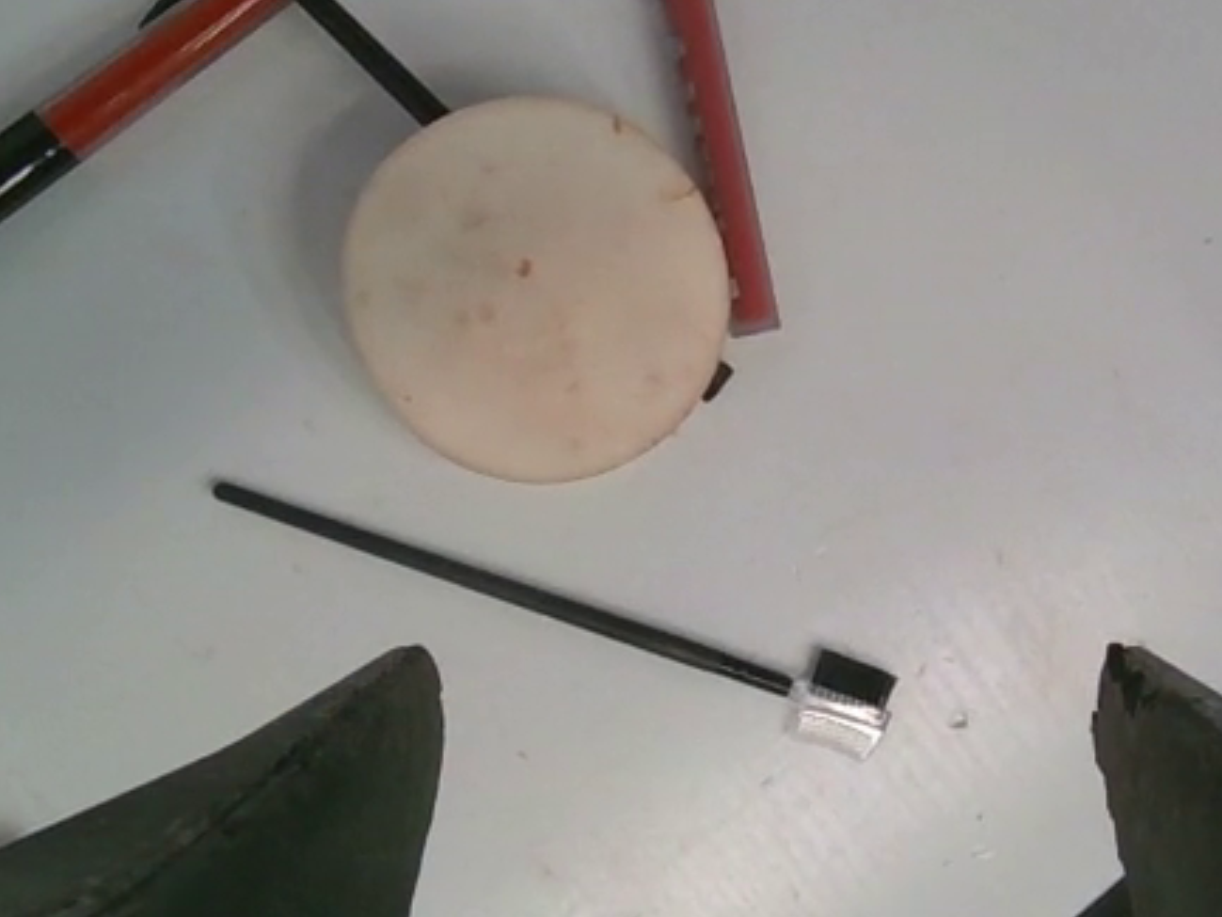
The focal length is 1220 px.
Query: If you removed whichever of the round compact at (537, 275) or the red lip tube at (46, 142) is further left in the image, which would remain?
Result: The round compact
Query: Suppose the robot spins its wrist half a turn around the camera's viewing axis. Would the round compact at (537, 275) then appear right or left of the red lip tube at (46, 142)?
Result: Left
